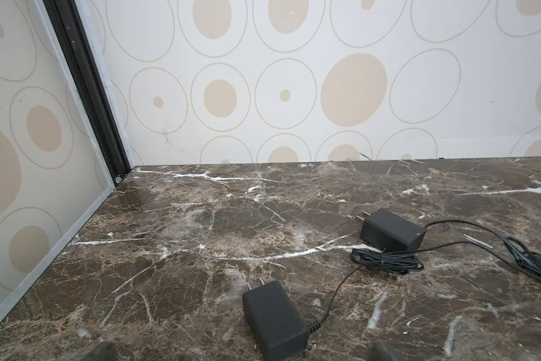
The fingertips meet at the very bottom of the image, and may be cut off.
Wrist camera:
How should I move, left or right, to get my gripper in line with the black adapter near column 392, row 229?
right
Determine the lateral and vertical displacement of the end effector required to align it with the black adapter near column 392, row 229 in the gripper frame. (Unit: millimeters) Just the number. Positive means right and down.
157, 45
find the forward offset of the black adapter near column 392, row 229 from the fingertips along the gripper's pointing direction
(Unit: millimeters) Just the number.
162
